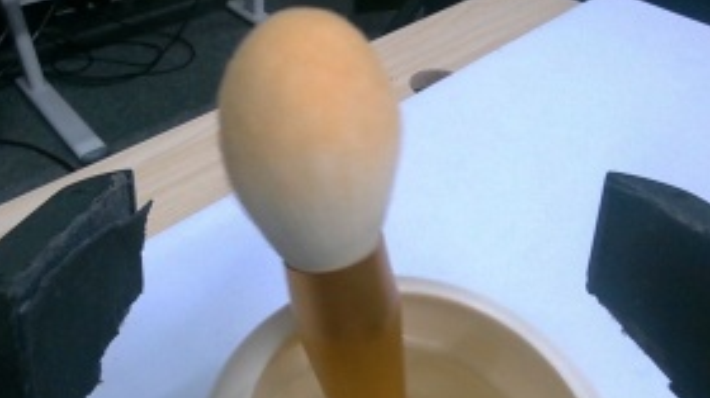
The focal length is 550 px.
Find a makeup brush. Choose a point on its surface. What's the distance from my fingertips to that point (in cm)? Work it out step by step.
Where the fingertips would meet: at (367, 196), depth ≈ 11.2 cm
Makeup brush: at (308, 100), depth ≈ 10.7 cm
Forward = object depth - fingertip depth = 10.7 - 11.2 = -0.5 cm
Right of the fingertips ≈ -1.2 cm
Down from the fingertips ≈ -1.9 cm
Total distance = √(forward² + right² + down²) = √((-0.5)² + (-1.2)² + (-1.9)²) = 2.3 cm
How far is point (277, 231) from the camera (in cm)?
11.3
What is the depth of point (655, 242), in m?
0.08
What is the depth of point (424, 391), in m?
0.17
